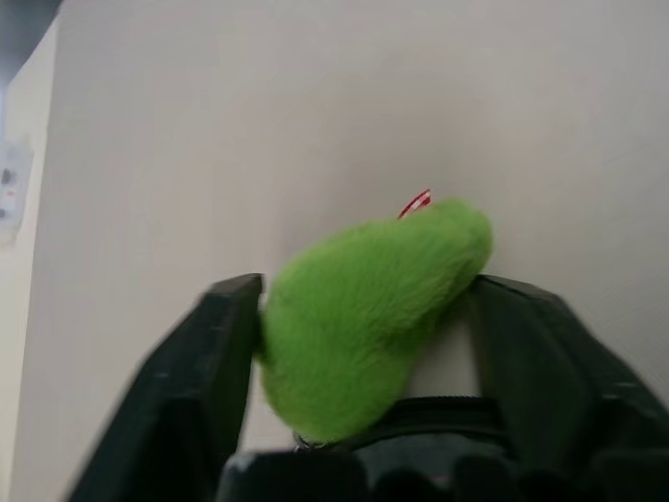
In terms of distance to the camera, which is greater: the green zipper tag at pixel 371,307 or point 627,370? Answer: The green zipper tag at pixel 371,307
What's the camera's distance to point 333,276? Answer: 9.0 cm
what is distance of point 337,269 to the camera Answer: 9.0 cm
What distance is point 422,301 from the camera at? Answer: 8.7 cm
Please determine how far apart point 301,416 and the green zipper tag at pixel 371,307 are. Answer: 3.1 cm
